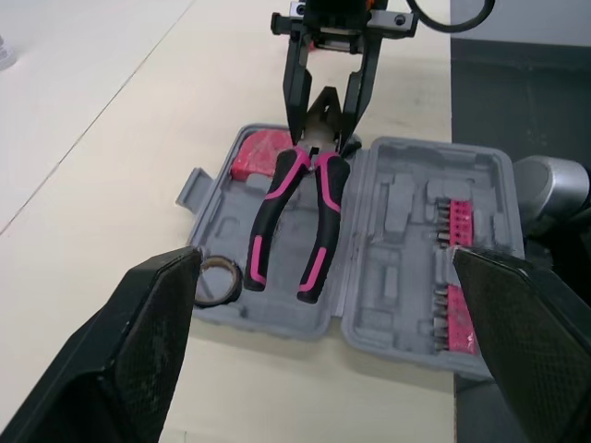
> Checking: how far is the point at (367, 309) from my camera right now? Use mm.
253 mm
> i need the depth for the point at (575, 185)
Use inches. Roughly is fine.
14 in
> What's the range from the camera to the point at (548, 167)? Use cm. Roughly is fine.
38 cm
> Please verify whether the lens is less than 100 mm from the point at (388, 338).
no
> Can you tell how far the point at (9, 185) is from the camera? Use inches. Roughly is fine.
14 in
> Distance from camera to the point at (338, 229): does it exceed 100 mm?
yes
